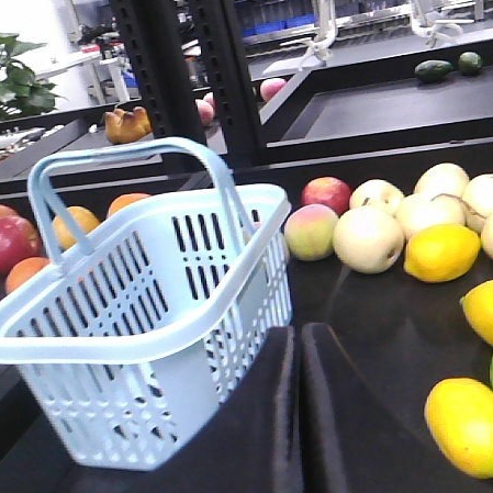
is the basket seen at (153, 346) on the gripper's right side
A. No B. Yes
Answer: A
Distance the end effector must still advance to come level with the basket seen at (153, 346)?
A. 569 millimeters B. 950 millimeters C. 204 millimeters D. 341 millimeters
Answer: C
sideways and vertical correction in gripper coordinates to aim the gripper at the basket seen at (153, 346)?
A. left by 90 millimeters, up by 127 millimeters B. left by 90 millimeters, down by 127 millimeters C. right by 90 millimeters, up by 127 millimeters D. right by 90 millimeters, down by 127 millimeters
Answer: B
